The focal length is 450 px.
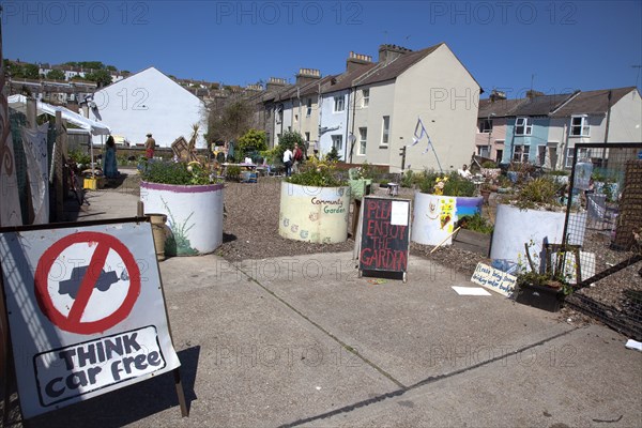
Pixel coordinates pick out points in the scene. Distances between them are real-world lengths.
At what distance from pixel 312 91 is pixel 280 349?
33906mm

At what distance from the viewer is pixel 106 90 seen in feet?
138

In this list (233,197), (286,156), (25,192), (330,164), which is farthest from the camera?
(286,156)

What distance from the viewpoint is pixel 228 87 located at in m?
73.1

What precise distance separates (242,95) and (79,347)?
47197mm

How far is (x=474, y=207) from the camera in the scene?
28.0 ft

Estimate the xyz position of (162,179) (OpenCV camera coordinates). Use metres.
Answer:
(-2.43, -0.53, 6.82)

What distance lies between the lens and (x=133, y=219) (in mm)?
2988

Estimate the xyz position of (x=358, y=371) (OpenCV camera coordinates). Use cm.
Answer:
(31, 130, 366)

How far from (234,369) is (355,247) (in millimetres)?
3661

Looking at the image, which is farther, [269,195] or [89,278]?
[269,195]

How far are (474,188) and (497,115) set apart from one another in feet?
122

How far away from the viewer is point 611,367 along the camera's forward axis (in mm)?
3998

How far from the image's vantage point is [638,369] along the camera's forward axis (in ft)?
13.1

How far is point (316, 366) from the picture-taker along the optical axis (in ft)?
12.2

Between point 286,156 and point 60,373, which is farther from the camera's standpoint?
point 286,156

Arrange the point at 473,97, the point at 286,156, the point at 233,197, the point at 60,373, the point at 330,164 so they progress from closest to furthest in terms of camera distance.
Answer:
the point at 60,373
the point at 330,164
the point at 233,197
the point at 286,156
the point at 473,97

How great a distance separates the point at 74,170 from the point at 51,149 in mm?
3585

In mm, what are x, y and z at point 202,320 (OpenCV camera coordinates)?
(-1191, 1072, 4492)

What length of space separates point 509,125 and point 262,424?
141 feet

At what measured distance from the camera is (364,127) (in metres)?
30.3

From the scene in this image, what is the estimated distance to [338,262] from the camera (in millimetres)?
7074

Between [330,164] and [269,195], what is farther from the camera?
[269,195]
